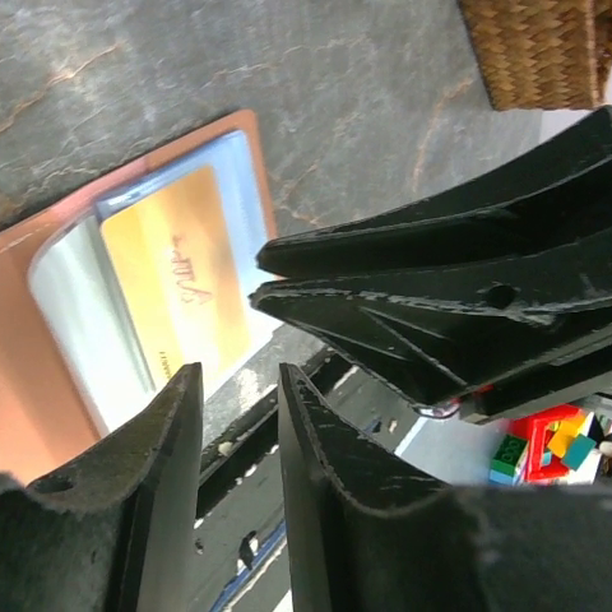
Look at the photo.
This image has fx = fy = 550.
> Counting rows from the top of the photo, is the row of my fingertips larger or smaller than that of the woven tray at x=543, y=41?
larger
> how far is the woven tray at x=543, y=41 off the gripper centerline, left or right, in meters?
right by 0.206
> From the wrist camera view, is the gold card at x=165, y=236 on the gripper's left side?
yes
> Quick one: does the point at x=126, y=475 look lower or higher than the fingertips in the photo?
lower
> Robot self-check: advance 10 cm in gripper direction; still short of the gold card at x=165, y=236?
no
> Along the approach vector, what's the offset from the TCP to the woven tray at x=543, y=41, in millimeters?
297
